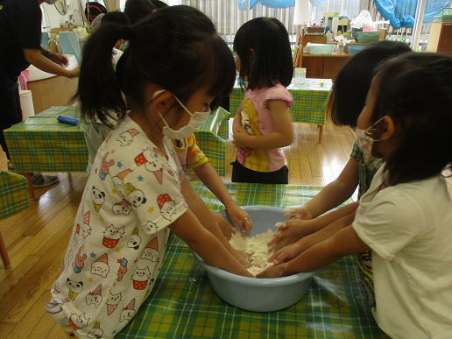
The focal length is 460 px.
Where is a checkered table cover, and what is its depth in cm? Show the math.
Pixel: (73, 148)
Endpoints: (8, 143), (227, 136)
Span in pixels = √((227 - 8)² + (143 - 136)²) = 219 px
Real span ≈ 116.8 cm
Depth = focal length × real span / span in pixels = 460 × 116.8 / 219 = 245.3 cm
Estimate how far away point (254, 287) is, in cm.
113.3
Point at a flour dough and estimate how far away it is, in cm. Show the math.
Pixel: (254, 249)
Endpoints: (237, 229), (269, 265)
Span in pixels = √((269 - 237)² + (265 - 229)²) = 48 px
Real span ≈ 15.2 cm
Depth = focal length × real span / span in pixels = 460 × 15.2 / 48 = 145.7 cm
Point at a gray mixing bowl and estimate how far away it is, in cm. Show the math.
Pixel: (258, 286)
Endpoints: (254, 206), (260, 311)
Span in pixels = √((260 - 254)² + (311 - 206)²) = 105 px
Real span ≈ 26.6 cm
Depth = focal length × real span / span in pixels = 460 × 26.6 / 105 = 116.5 cm
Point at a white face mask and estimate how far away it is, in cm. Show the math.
Pixel: (188, 126)
Endpoints: (165, 123), (205, 120)
Span in pixels = √((205 - 165)² + (123 - 120)²) = 40 px
Real span ≈ 10.1 cm
Depth = focal length × real span / span in pixels = 460 × 10.1 / 40 = 116.2 cm
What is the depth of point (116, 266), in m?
1.09
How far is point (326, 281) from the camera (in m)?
1.29
